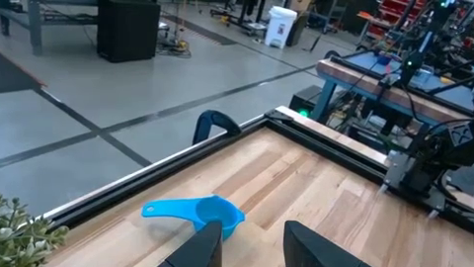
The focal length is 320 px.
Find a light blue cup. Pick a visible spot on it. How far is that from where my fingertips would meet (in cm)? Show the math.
Where the fingertips would meet: at (257, 236), depth ≈ 11.0 cm
Light blue cup: at (202, 211), depth ≈ 45.4 cm
Ahead = object depth - fingertip depth = 45.4 - 11.0 = 34.4 cm
Right of the fingertips ≈ -4.5 cm
Down from the fingertips ≈ 2.4 cm
Distance = √(ahead² + right² + down²) = √(34.4² + (-4.5)² + 2.4²) = 34.8 cm
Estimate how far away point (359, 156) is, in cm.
76.6
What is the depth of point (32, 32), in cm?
287.2
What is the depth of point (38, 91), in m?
2.413
